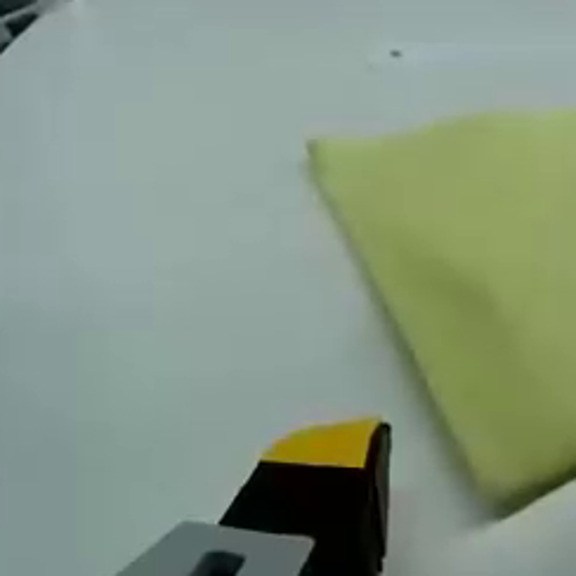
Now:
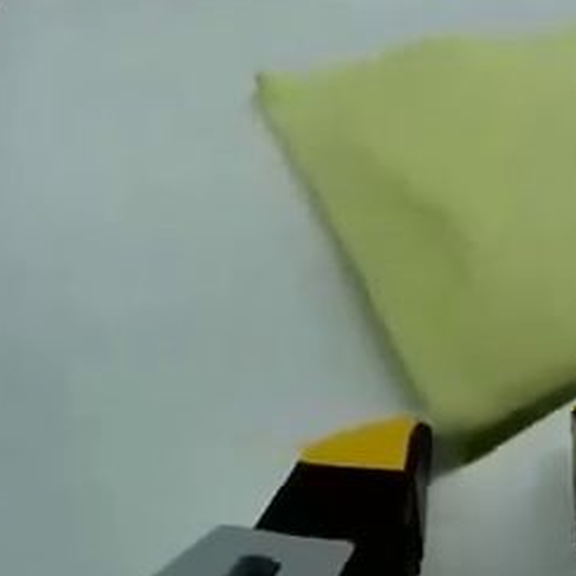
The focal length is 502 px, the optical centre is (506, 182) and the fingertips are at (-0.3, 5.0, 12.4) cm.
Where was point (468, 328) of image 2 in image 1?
[509, 401]
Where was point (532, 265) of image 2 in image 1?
[567, 342]
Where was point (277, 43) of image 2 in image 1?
[321, 105]
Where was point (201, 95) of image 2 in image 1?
[253, 158]
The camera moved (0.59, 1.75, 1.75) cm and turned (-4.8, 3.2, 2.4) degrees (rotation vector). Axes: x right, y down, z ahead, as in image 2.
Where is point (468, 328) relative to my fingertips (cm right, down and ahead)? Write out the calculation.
Match in image 1: (509, 401)
Lens distortion: too large to triangulate
Depth ≈ 14.4 cm
Right of the camera = (x - centre x) · depth / focal length = (468 - 506) · 14.4 / 502 = -1.1 cm
Down from the camera = (y - centre y) · depth / focal length = (328 - 182) · 14.4 / 502 = 4.2 cm
Offset = (right, down, depth) - fingertips = (-1.1, 4.2, 14.4) - (-0.3, 5.0, 12.4) = (-0.8, -0.8, 2.0) cm
Between the fingers? no
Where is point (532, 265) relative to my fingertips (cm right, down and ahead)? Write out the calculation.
Match in image 1: (567, 342)
Lens distortion: too large to triangulate
Depth ≈ 17.0 cm
Right of the camera = (x - centre x) · depth / focal length = (532 - 506) · 17.0 / 502 = 0.9 cm
Down from the camera = (y - centre y) · depth / focal length = (265 - 182) · 17.0 / 502 = 2.8 cm
Offset = (right, down, depth) - fingertips = (0.9, 2.8, 17.0) - (-0.3, 5.0, 12.4) = (1.2, -2.2, 4.6) cm
Between the fingers? no
